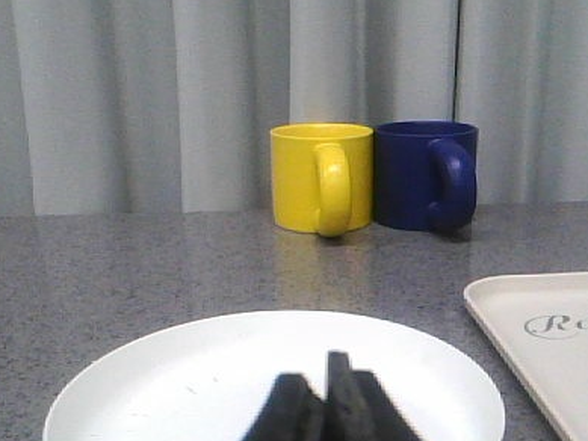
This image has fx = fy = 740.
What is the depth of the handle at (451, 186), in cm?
57.7
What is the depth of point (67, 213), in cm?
69.5
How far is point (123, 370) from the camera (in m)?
0.351
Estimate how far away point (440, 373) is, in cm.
34.6
